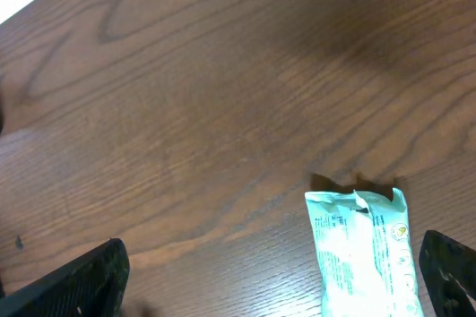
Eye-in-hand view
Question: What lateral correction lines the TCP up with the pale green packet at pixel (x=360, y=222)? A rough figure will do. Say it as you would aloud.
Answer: right three inches

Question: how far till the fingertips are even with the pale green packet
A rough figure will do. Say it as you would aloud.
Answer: four inches

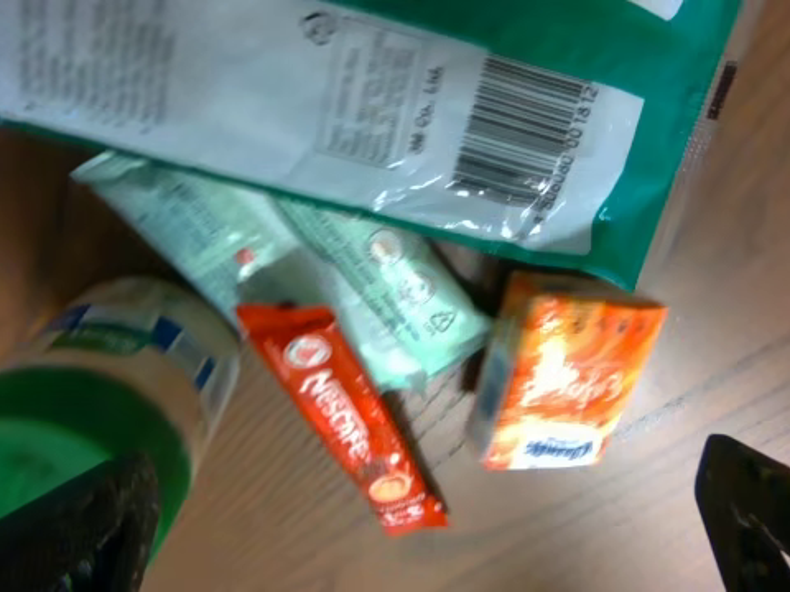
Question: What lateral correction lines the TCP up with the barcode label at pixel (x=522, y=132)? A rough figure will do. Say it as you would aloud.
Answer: right one inch

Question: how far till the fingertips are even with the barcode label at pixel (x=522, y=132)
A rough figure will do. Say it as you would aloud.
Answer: three inches

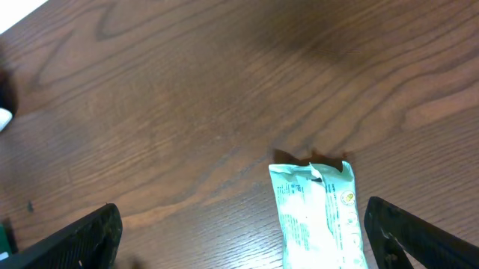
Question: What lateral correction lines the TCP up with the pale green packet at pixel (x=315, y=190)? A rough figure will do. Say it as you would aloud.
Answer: right three inches

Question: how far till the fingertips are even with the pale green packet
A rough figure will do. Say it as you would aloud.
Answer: four inches

